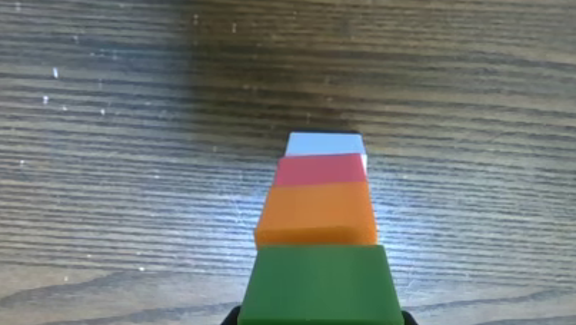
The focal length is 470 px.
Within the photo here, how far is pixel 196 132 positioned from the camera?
0.573 ft

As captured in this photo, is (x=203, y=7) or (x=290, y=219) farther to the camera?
(x=203, y=7)

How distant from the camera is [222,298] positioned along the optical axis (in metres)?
0.20

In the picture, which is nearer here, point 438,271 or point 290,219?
point 290,219

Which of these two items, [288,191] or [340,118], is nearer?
[288,191]

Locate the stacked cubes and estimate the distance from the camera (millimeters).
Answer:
[318,209], 105 millimeters

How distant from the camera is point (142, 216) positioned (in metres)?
0.19

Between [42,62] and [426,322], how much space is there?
180 millimetres

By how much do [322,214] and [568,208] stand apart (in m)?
0.12

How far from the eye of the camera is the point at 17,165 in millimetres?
183

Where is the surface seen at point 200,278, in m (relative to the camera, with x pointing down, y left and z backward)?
(0.048, 0.036, -0.193)

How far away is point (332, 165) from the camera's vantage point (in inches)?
5.22

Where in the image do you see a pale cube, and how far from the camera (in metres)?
[328, 146], 0.156 metres

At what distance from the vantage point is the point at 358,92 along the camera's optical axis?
0.546ft

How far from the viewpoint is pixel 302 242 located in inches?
3.86

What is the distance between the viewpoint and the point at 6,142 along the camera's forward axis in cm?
18.1

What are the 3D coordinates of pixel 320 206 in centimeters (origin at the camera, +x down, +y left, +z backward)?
(1.0, -0.8, -10.6)

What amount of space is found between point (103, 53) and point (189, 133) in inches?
1.55

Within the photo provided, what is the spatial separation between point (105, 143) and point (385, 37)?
0.11 meters
